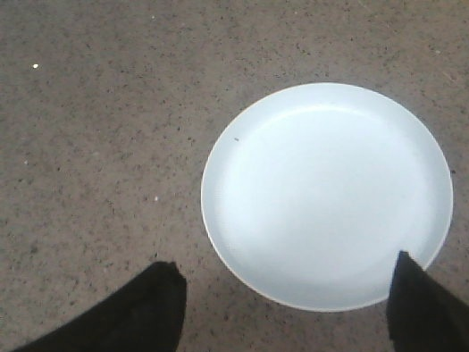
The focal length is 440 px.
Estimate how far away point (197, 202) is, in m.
0.342
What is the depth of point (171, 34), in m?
0.407
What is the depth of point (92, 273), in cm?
32.5
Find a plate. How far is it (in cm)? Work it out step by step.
Pixel: (326, 179)
Edge pixels: (230, 270), (420, 122)
Span in the image = sqrt((420 - 230)**2 + (270 - 122)**2) = 241 px
Physical span ~ 18.0 cm
Distance = focal length * physical span / span in the image = 440 * 18.0 / 241 = 32.9 cm
